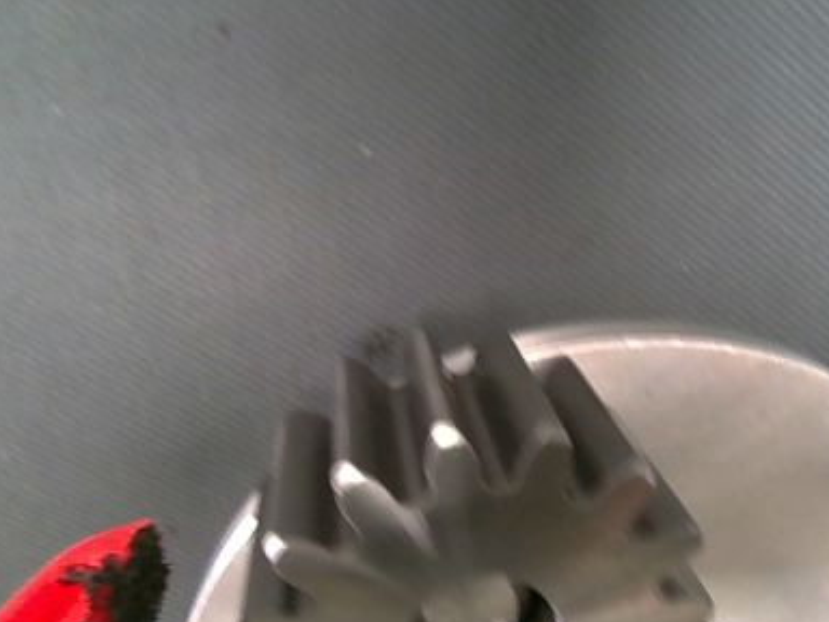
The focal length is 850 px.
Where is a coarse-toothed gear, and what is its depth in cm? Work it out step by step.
Location: (473, 584)
Opposite edges: (252, 559), (700, 586)
Apparent size = √((700 - 252)² + (586 - 559)²) = 449 px
Physical size ≈ 4.6 cm
Depth = focal length × physical size / apparent size = 850 × 4.6 / 449 = 8.7 cm
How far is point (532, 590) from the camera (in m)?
0.084
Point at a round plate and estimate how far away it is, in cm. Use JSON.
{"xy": [810, 487], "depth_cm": 11.8}
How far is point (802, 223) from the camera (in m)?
0.117
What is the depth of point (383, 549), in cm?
7.8
